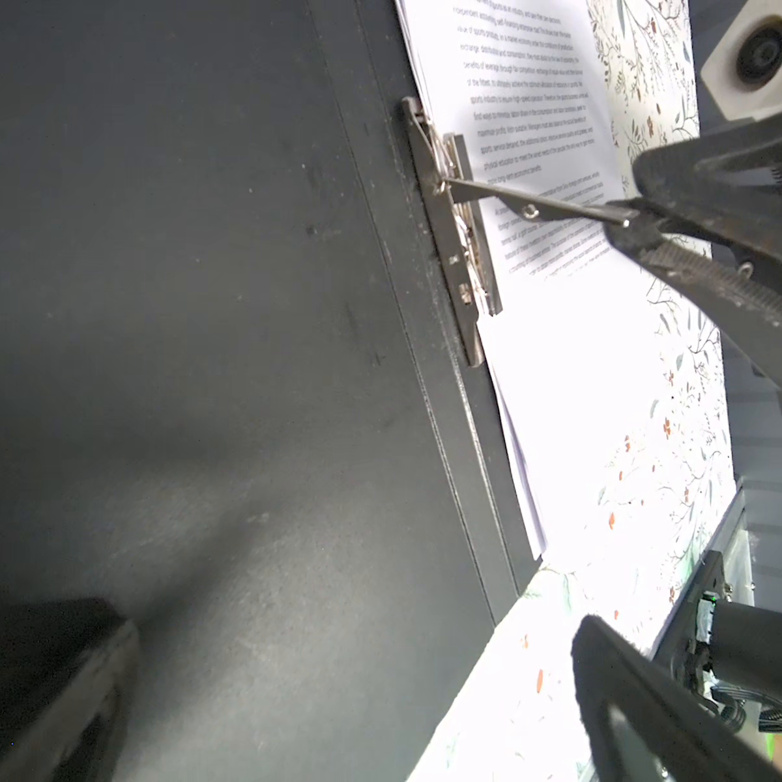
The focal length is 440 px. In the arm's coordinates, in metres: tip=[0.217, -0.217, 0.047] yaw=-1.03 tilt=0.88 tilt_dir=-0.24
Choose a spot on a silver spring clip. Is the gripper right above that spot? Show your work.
Silver spring clip: at (455, 230)
Going straight down, the gripper lands at: (274, 606)
Offset right in the picture ≈ 0.076 m
Offset up in the picture ≈ 0.119 m
Picture right, in the arm's axes = (cos(yaw), sin(yaw)) = (cos(-1.03), sin(-1.03)) = (0.515, -0.857)
Picture up, in the arm's axes = (-sin(yaw), cos(yaw)) = (0.857, 0.515)
Move = offset right × picture right + offset up × picture up = 0.076 × (0.515, -0.857) + 0.119 × (0.857, 0.515) = (0.141, -0.004) m
New position = tip + move = (0.217, -0.217) + (0.141, -0.004) = (0.358, -0.221) m
Distance to move = √(0.141² + (-0.004)²) = 0.141 m
Lined up (within 0.02 m)? 0.141 ≥ 0.02, so no
